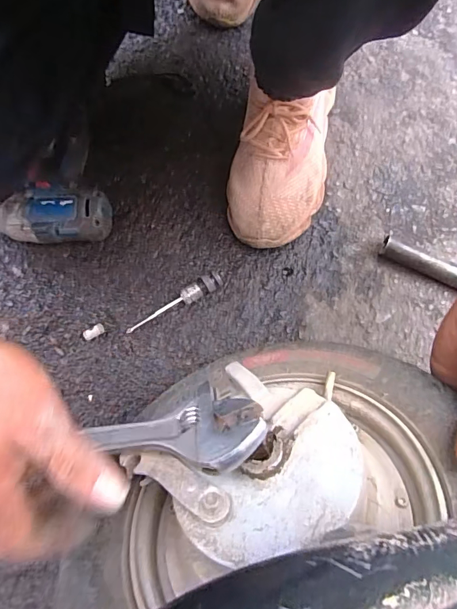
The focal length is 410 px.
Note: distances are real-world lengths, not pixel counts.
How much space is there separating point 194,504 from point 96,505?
61mm

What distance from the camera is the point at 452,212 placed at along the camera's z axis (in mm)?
530

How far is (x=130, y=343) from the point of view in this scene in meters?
0.493

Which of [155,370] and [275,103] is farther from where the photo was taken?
[155,370]

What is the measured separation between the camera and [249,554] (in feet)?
0.820

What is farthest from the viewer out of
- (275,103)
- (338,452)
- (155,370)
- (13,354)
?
(155,370)

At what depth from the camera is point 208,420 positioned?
0.914 ft

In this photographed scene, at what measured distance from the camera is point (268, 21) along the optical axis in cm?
31.6

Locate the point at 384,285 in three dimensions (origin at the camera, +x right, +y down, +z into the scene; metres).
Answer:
(0.195, -0.026, 0.514)

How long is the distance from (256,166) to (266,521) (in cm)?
35.7

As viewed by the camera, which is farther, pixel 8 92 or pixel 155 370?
pixel 155 370

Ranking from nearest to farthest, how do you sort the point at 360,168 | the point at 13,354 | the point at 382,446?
the point at 13,354 < the point at 382,446 < the point at 360,168

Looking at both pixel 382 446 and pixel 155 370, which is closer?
pixel 382 446

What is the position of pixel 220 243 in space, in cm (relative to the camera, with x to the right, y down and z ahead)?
(-1.0, -7.9, 51.8)

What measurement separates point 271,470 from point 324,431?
0.153 ft

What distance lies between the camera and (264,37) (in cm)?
34.3

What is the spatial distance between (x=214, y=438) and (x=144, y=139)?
423 millimetres

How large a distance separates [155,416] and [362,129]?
1.492ft

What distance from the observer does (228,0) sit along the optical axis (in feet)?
1.755

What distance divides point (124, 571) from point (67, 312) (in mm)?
288

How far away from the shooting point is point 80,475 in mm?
245

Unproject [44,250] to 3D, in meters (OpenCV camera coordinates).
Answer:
(-0.227, -0.069, 0.510)

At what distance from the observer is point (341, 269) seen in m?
0.515
